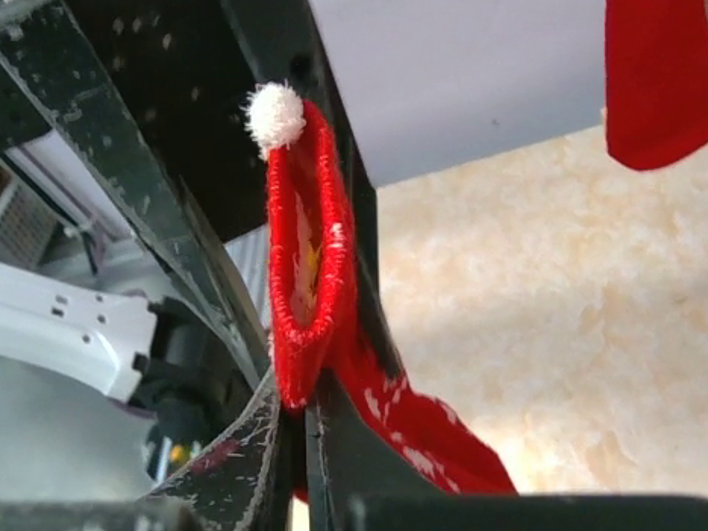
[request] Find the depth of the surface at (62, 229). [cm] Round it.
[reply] 90 cm.
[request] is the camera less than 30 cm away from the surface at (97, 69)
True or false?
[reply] True.
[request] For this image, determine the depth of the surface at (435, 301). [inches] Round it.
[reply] 23 in.
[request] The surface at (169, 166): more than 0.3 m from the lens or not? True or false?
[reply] False.
